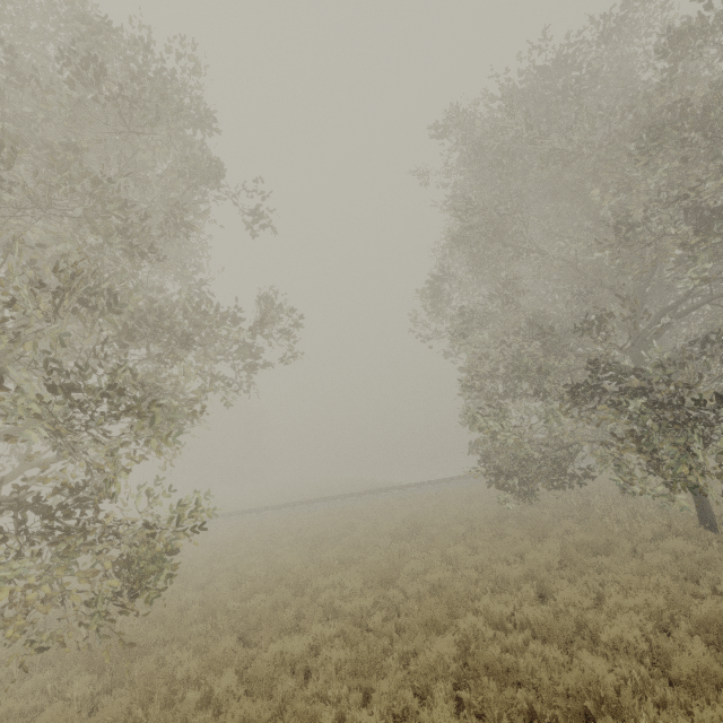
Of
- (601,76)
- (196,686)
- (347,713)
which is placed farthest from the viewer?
(601,76)

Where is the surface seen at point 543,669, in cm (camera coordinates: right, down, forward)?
(261, 441, 518)

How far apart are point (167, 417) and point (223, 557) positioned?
11.3m

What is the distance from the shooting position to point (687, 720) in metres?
4.28

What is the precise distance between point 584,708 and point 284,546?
13.7 meters

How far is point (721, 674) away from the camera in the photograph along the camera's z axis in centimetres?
459

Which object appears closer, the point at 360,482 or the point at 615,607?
the point at 615,607

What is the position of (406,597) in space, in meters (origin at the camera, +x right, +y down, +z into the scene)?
(1.16, 6.13, 9.41)

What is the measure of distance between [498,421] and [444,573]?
14.4ft

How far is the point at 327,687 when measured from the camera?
18.5ft

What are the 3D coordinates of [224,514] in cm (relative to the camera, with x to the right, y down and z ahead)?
(-1044, 1164, 2750)

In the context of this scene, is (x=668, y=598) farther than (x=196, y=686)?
Yes

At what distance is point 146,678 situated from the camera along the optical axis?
20.9ft

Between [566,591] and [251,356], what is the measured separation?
34.1ft

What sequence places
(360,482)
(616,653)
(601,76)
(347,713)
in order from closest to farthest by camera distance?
(347,713), (616,653), (601,76), (360,482)

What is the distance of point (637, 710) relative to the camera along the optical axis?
420cm

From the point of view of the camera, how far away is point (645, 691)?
16.1 ft

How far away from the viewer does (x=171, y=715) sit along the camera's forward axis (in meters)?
5.35

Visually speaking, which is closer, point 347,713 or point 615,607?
point 347,713

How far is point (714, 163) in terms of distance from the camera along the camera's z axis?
8.37 m

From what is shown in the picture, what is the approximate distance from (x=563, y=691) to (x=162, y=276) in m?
15.7
